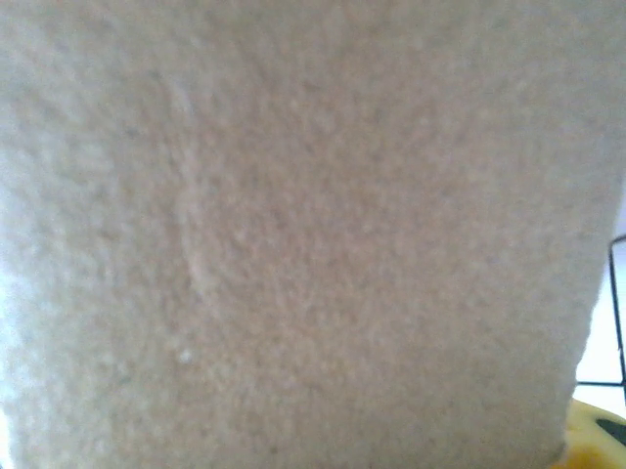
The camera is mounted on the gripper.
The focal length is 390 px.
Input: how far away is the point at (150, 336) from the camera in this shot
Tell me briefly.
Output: Roughly 5.1 centimeters.
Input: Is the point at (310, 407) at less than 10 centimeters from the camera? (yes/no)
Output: Yes.
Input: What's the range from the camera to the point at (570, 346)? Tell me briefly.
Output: The point at (570, 346) sits about 5.8 centimeters away.
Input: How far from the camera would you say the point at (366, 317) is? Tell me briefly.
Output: Somewhere near 5.4 centimeters.
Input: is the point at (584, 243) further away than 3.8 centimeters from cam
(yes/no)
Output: Yes.
